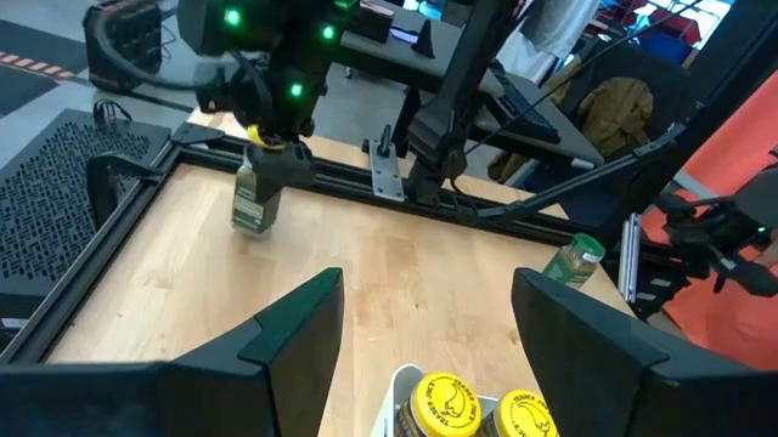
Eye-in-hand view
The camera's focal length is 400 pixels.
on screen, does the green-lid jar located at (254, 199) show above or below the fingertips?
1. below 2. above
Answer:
2
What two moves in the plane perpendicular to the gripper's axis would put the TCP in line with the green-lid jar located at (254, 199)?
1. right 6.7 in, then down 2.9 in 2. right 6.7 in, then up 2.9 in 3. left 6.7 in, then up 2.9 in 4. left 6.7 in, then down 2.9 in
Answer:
4
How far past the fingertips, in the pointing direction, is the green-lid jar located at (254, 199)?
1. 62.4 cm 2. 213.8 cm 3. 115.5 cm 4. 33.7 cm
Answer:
4
